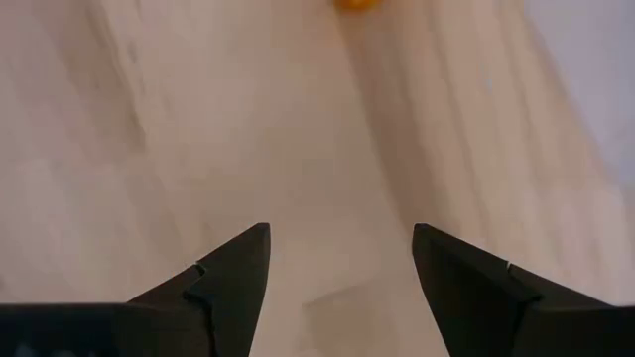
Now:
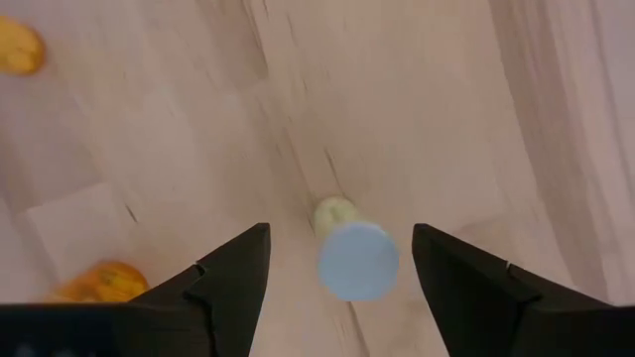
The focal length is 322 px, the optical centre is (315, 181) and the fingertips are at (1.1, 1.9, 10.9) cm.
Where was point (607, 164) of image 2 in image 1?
[469, 229]
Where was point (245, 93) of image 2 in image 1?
[121, 166]
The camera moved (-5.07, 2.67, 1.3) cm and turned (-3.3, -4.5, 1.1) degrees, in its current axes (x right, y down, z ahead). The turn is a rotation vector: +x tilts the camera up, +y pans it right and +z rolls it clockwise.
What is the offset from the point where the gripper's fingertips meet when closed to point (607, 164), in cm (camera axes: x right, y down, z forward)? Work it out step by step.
Match in image 1: (469, 229)
Lens distortion: small
With the camera's turn undone = (469, 229) rotated by (3.3, 4.5, -1.1) degrees = (501, 208)
Shift in x = 501 − 607 = -106 px
Pixels from centre = 501 − 315 = 186 px
Depth = (focal length × move right − pixels from centre × move ahead) ÷ shift = (322 × (-5.07) − 186 × 1.3) ÷ (-106) = (-1632.54 − 241.8) ÷ (-106) = -1874.34 ÷ (-106) = 17.7 cm
Right of the camera ≈ 16.3 cm
Down from the camera ≈ -1.0 cm
From the fingertips = (right, down, depth) − fingertips = (16.3, -1.0, 17.7) − (1.1, 1.9, 10.9) = (15.2, -2.9, 6.8) cm
Between the fingers? no
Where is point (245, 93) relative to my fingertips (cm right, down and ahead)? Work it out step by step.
Match in image 1: (121, 166)
Lens distortion: small
With the camera's turn undone = (121, 166) rotated by (3.3, 4.5, -1.1) degrees = (153, 152)
Shift in x = 153 − 245 = -92 px
Pixels from centre = 153 − 315 = -162 px
Depth = (focal length × move right − pixels from centre × move ahead) ÷ shift = (322 × (-5.07) − (-162) × 1.3) ÷ (-92) = (-1632.54 − (-210.6)) ÷ (-92) = -1421.94 ÷ (-92) = 15.5 cm
Right of the camera = (x − centre x) × depth ÷ focal length = (245 − 315) × 15.5 ÷ 322 = -3.4 cm
Down from the camera = (y − centre y) × depth ÷ focal length = (93 − 181) × 15.5 ÷ 322 = -4.2 cm
From the fingertips = (right, down, depth) − fingertips = (-3.4, -4.2, 15.5) − (1.1, 1.9, 10.9) = (-4.5, -6.1, 4.6) cm
Between the fingers? no
